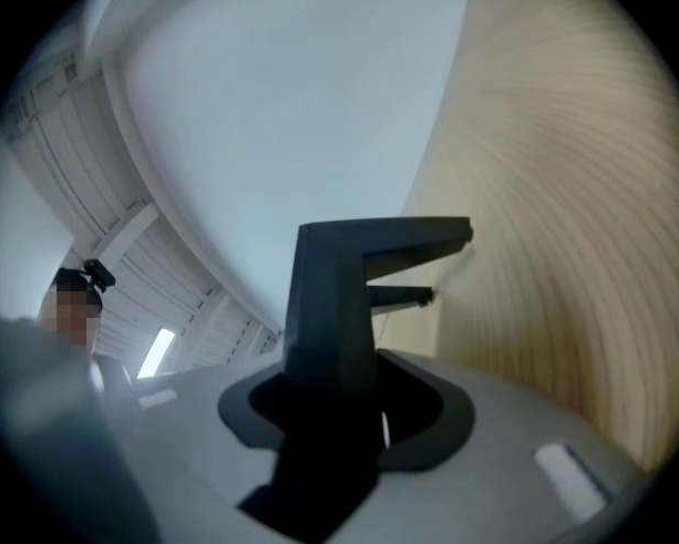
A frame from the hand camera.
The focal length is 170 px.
### The point at (x=261, y=314) closer than the point at (x=349, y=183)? Answer yes or no.
No

### Find the depth of the point at (x=253, y=266). Tell me briefly.
Roughly 4.6 feet.

### What distance separates the point at (x=220, y=206) from the camera? Tell me briefly.
2.9 feet, roughly.

